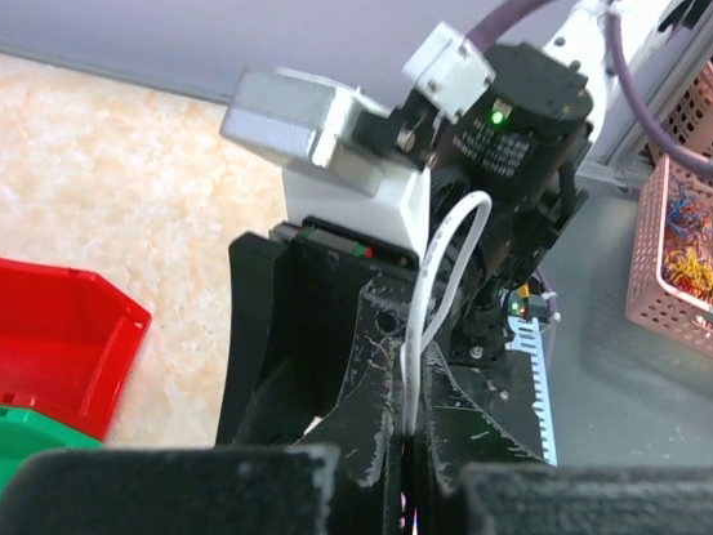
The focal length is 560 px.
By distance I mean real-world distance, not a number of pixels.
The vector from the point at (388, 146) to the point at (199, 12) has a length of 676 mm.
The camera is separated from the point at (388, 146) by 164 mm.
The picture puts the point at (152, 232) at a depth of 612 mm.
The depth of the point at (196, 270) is 592 mm.
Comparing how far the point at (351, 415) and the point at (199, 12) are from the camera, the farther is the point at (199, 12).
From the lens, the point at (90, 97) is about 718 mm away.
